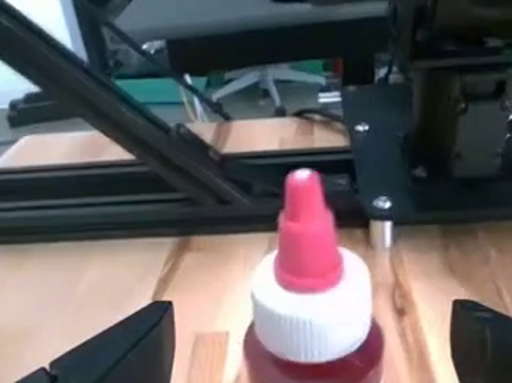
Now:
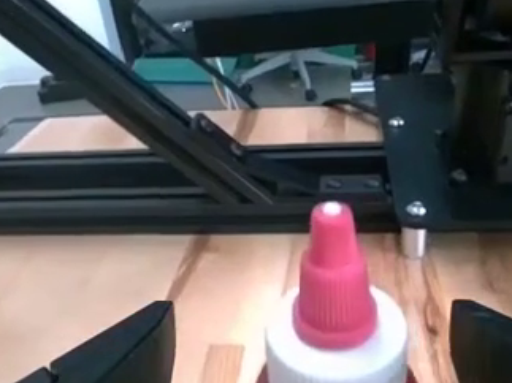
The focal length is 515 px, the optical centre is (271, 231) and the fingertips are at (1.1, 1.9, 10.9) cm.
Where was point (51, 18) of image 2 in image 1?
[38, 37]
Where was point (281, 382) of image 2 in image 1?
[266, 327]
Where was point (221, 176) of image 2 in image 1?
[201, 179]
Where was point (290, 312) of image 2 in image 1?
[272, 266]
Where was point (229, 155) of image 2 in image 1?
[207, 160]
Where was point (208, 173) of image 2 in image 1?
[188, 177]
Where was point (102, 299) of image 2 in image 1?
[90, 300]
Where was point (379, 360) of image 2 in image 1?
[347, 302]
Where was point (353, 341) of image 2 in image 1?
[325, 285]
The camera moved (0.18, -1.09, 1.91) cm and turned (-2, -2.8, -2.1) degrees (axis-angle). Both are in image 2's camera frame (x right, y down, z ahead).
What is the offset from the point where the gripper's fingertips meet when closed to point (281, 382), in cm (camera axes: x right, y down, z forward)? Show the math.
In image 1: (266, 327)
Lens distortion: small
Corrected for the turn = (266, 327) rotated by (2, 2.8, 2.1) degrees = (288, 309)
Disparity in y = 309 - 382 = -73 px
Pixels from centre = 309 - 231 = 78 px
Depth = (focal length * move down - pixels from centre * move ahead) / disparity = (515 * (-1.09) - 78 * 1.91) / (-73) = (-561.35 - 148.98) / (-73) = -710.33 / (-73) = 9.7 cm
Right of the camera = (x - centre x) * depth / focal length = (281 - 271) * 9.7 / 515 = 0.2 cm
Down from the camera = (y - centre y) * depth / focal length = (382 - 231) * 9.7 / 515 = 2.8 cm
From the fingertips = (right, down, depth) - fingertips = (0.2, 2.8, 9.7) - (1.1, 1.9, 10.9) = (-0.9, 0.9, -1.2) cm
Between the fingers? yes
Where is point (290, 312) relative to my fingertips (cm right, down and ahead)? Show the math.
In image 1: (272, 266)
Lens distortion: small
Corrected for the turn = (272, 266) rotated by (2, 2.8, 2.1) degrees = (296, 248)
Disparity in y = 248 - 312 = -64 px
Pixels from centre = 248 - 231 = 17 px
Depth = (focal length * move down - pixels from centre * move ahead) / disparity = (515 * (-1.09) - 17 * 1.91) / (-64) = (-561.35 - 32.47) / (-64) = -593.82 / (-64) = 9.3 cm
Right of the camera = (x - centre x) * depth / focal length = (290 - 271) * 9.3 / 515 = 0.3 cm
Down from the camera = (y - centre y) * depth / focal length = (312 - 231) * 9.3 / 515 = 1.5 cm
From the fingertips = (right, down, depth) - fingertips = (0.3, 1.5, 9.3) - (1.1, 1.9, 10.9) = (-0.8, -0.4, -1.6) cm
Between the fingers? yes
